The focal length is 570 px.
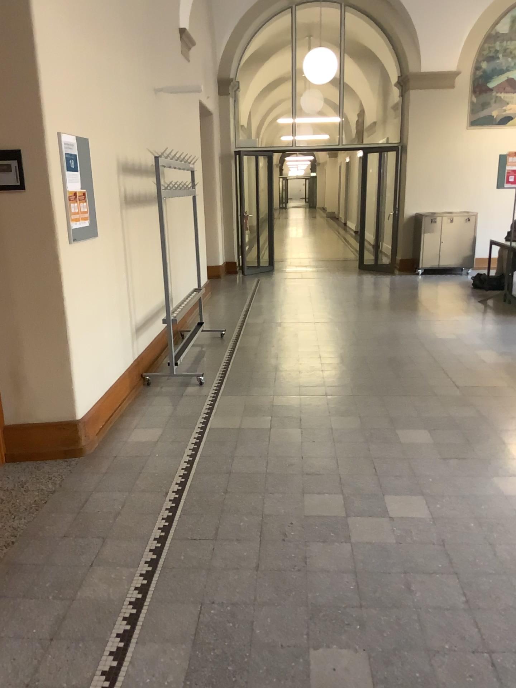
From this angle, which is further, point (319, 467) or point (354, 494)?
point (319, 467)

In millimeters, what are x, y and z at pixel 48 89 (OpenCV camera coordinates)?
(-1079, -1282, 2943)

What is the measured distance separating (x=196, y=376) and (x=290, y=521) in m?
2.16

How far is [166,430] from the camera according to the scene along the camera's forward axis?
3.70 m

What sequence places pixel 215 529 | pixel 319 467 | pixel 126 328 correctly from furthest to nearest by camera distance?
pixel 126 328 > pixel 319 467 > pixel 215 529

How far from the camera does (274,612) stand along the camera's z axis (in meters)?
2.10

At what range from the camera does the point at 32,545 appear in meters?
2.52

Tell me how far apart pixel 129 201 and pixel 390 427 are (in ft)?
8.87

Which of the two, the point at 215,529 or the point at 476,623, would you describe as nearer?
the point at 476,623

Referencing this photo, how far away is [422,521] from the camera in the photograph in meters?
2.63

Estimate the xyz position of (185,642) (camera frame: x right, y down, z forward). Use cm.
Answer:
(-25, 106, 198)

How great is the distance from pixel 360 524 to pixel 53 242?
2.15 m

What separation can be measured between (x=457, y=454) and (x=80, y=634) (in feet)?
7.24

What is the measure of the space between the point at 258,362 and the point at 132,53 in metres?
2.71

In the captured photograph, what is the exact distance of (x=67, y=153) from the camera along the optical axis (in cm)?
316

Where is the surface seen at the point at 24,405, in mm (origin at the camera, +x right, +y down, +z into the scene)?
(-1358, 405, 3320)

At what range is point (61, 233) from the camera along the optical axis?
313cm

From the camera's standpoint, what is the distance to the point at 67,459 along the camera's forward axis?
131 inches

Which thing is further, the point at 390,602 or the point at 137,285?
the point at 137,285

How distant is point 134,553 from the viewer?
2.45m

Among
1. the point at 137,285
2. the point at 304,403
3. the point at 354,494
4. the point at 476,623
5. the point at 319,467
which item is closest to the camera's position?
the point at 476,623

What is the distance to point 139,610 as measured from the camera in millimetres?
2121

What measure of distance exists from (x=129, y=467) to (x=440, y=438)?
1.87 m
